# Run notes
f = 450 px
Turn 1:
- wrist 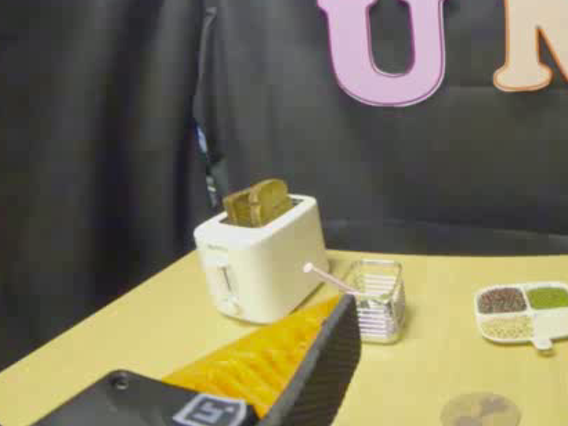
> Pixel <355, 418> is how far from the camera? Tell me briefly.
Close to 44.9 cm.
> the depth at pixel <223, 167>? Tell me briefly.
114.6 cm, roughly.
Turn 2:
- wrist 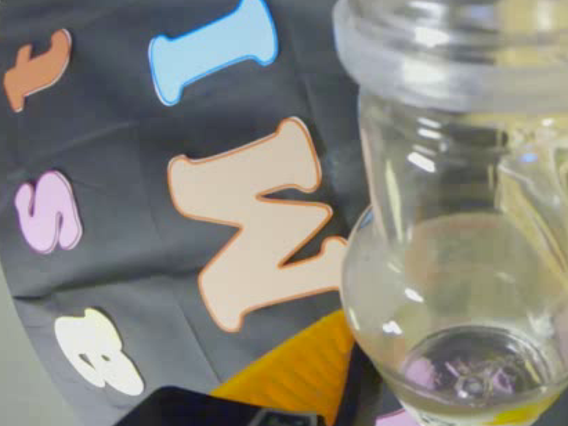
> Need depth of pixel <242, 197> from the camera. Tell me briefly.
Roughly 79.7 cm from the viewpoint.
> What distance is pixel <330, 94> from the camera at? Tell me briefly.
About 74.5 cm from the camera.
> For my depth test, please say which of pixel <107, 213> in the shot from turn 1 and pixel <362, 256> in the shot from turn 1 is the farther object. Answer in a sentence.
I think pixel <107, 213> in the shot from turn 1.
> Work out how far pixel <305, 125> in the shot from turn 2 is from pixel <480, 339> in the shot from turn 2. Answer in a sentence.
They're about 70.0 cm apart.
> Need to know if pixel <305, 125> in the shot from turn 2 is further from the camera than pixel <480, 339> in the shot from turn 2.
Yes
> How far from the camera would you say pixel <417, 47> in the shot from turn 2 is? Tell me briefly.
Depth: 5.6 cm.
